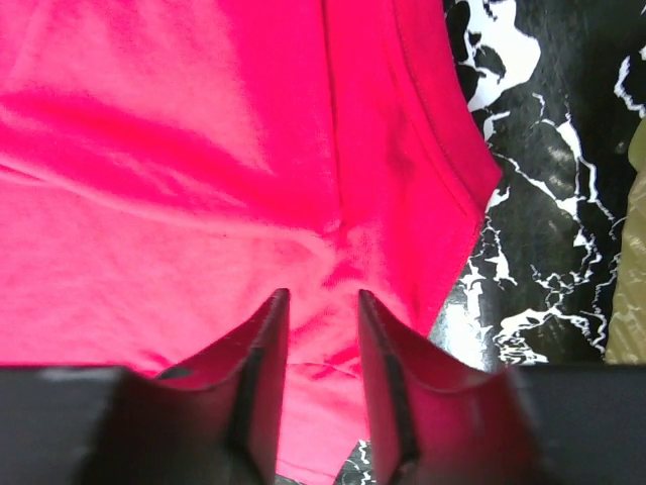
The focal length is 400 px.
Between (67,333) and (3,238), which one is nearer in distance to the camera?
(3,238)

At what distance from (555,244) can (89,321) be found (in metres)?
0.297

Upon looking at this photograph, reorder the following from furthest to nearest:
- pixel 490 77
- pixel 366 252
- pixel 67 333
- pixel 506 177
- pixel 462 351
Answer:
pixel 67 333 > pixel 462 351 > pixel 366 252 > pixel 506 177 > pixel 490 77

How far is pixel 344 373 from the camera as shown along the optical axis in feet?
0.830

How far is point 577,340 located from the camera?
0.215 m

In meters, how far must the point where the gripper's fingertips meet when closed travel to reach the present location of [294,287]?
0.079

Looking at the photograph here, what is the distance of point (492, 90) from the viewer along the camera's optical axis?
155mm

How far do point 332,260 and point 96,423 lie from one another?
171 mm

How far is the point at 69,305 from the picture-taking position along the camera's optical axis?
0.889 feet

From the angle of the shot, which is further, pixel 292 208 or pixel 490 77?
pixel 292 208

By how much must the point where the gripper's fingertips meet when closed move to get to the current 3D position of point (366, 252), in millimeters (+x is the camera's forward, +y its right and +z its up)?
(48, 22, 17)

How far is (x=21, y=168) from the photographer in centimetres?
19.5

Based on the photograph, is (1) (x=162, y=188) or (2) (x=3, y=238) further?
(2) (x=3, y=238)

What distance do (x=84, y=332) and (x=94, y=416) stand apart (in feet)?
0.989

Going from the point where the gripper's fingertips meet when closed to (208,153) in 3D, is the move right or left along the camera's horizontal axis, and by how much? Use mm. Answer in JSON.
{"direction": "left", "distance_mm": 53}

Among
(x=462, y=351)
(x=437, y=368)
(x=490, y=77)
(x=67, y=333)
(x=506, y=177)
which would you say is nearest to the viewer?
(x=437, y=368)

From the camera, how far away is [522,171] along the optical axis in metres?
0.170

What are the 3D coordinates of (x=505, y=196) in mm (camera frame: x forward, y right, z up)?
(178, 81, 23)

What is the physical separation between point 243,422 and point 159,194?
0.142 metres

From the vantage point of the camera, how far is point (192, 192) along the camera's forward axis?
7.28 inches

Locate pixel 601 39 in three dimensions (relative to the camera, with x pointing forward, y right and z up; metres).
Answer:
(0.140, 0.098, 0.074)

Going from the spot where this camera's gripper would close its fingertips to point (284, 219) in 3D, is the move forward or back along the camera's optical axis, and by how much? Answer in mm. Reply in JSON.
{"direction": "forward", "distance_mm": 36}

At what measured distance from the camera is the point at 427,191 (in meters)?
0.179

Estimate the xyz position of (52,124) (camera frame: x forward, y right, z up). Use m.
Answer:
(0.184, -0.129, 0.057)

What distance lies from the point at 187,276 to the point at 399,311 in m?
0.127

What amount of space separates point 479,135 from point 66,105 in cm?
18.5

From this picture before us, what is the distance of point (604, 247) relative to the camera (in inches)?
7.20
